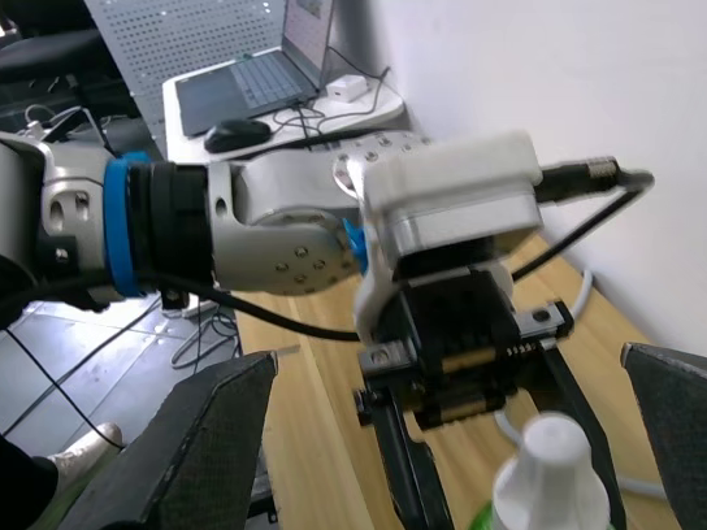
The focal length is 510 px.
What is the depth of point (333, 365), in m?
0.387
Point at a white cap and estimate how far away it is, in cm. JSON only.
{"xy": [551, 507], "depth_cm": 11.1}
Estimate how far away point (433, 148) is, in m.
0.128
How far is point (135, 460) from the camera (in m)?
0.065
